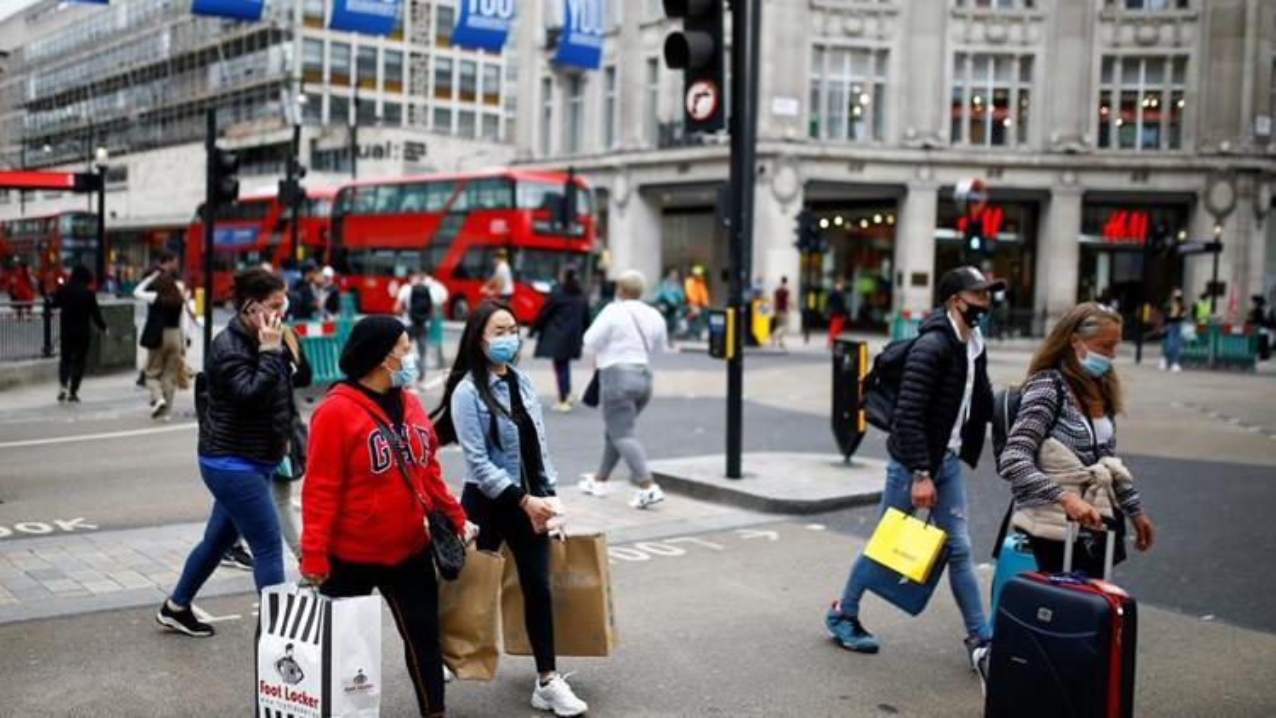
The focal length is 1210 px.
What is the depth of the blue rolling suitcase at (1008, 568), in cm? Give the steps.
Endpoints: (1024, 534), (992, 614)
Physical size ~ 36.0 cm
Size in pixels = sqrt((1024 - 992)**2 + (614 - 534)**2) = 86 px
Distance = focal length * physical size / size in pixels = 1210 * 36.0 / 86 = 506.5 cm
